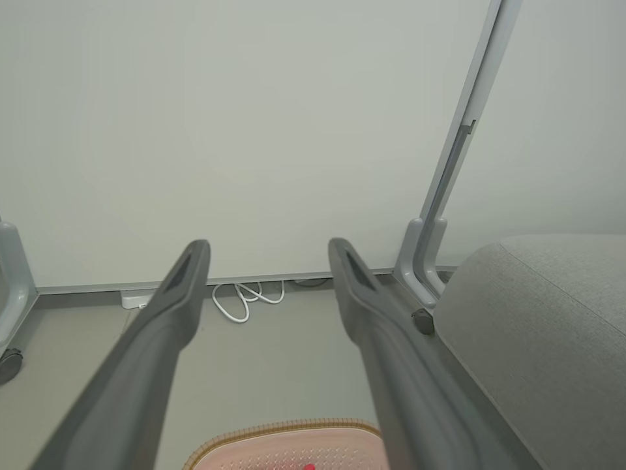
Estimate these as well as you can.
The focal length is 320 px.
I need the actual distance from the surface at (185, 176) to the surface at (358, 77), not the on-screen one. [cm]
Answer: 40.7cm
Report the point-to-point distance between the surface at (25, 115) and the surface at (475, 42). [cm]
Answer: 89.4cm
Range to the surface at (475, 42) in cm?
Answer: 68.8cm
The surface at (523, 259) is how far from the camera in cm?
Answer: 56.1cm
